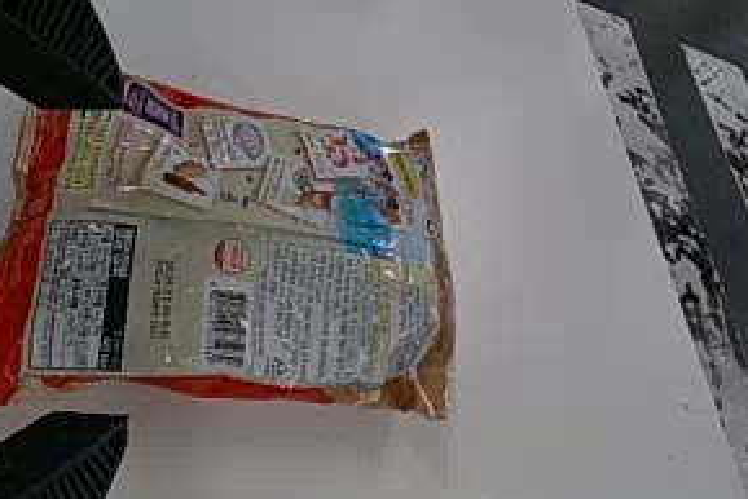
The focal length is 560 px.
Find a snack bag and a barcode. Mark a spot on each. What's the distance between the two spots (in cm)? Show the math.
Snack bag: pixel (221, 265), depth ≈ 23.5 cm
Barcode: pixel (229, 303), depth ≈ 23.2 cm
Difference in the image plane ≈ 1.6 cm
Depth difference = 23.5 − 23.2 = 0.3 cm
Total distance = √(difference in the image plane² + depth difference²) = √(1.6² + 0.3²) = 1.6 cm
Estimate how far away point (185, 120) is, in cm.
27.3
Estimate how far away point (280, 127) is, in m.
0.291
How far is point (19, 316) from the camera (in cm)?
21.4
